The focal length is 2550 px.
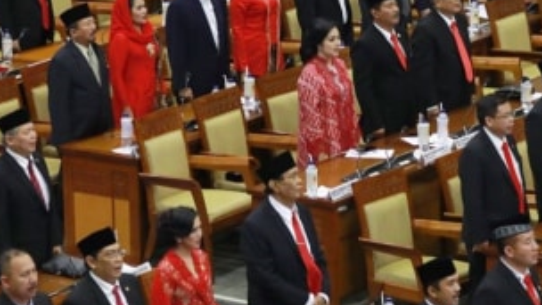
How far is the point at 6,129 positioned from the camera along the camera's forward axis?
45.2ft

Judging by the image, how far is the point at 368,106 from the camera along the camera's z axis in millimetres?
15646

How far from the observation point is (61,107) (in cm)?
1535

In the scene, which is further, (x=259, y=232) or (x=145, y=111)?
(x=145, y=111)

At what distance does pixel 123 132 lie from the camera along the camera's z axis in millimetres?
15158

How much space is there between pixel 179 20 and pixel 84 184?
1.55 meters

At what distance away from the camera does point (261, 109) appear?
1593 cm

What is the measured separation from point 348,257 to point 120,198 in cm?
146

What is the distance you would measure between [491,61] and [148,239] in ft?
10.6

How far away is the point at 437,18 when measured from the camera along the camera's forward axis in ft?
52.4

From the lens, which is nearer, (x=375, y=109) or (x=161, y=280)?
(x=161, y=280)

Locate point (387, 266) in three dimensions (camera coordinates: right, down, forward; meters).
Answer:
(0.66, 0.64, 14.40)

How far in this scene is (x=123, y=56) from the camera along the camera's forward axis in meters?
15.8

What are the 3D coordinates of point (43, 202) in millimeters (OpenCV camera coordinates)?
(-1220, 268, 13741)

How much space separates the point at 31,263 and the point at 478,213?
304 centimetres

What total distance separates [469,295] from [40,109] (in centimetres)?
363

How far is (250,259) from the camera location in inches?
512

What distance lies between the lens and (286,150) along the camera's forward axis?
15503mm

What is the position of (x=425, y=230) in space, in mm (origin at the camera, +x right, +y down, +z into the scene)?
(878, 447, 14544)

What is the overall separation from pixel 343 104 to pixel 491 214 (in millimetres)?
1412

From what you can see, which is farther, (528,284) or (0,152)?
(0,152)
